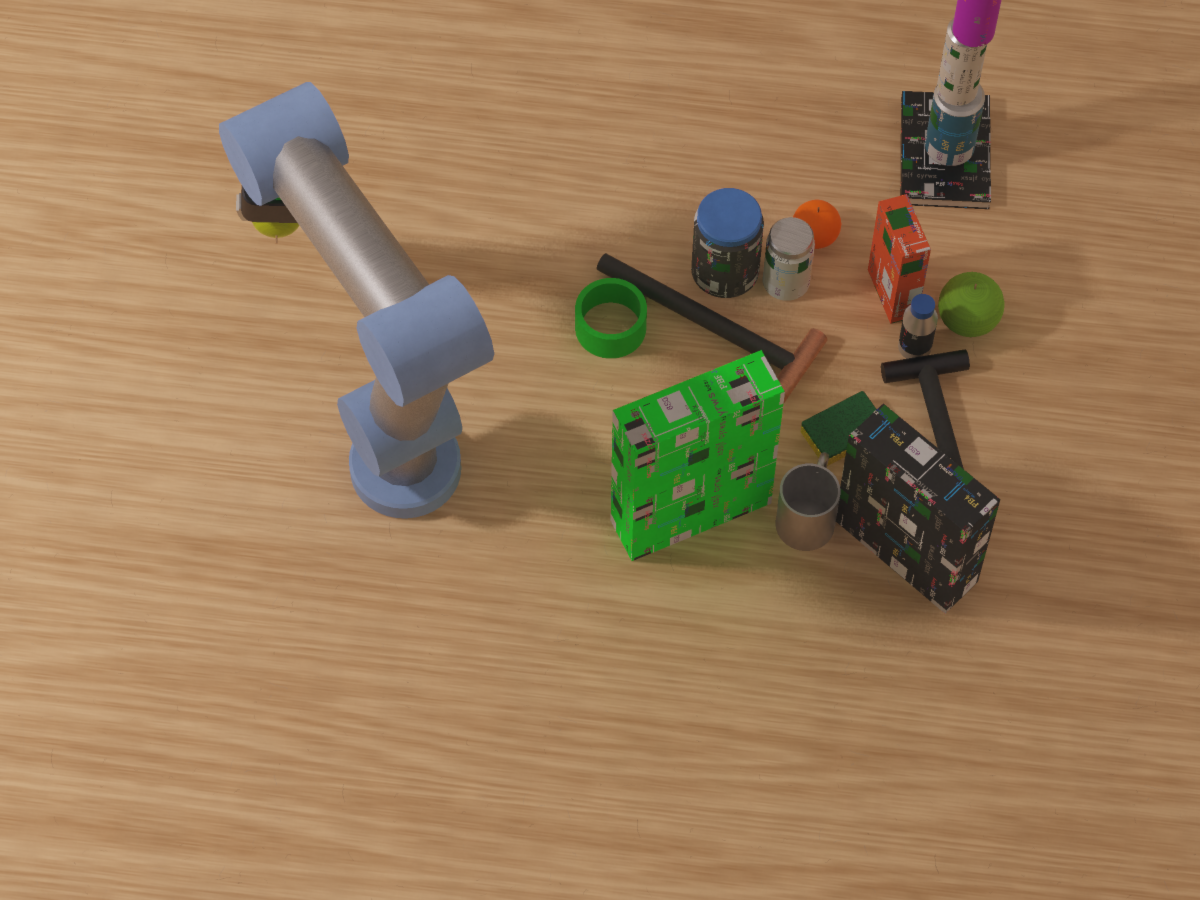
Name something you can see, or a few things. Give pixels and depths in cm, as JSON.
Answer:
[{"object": "can", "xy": [959, 70], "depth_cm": 369.9}]

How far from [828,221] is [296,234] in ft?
2.286

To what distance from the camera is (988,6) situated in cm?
357.3

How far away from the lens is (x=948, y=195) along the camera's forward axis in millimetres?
3851

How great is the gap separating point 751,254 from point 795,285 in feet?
0.266

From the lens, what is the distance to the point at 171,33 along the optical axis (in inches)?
157.13

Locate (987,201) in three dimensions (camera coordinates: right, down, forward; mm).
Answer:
(510, -327, 3847)

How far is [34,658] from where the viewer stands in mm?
3548

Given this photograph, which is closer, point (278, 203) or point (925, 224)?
point (278, 203)

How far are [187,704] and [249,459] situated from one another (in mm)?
339

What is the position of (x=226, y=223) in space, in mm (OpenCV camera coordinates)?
(-492, -298, 3846)

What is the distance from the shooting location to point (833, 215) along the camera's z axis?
3.792m

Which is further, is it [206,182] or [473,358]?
[206,182]

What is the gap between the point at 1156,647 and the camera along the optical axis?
3.562 meters

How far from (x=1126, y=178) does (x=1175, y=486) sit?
1.518ft

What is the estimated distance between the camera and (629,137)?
3914 mm

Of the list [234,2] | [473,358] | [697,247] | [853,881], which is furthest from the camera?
[234,2]

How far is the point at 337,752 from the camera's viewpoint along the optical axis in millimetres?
3491
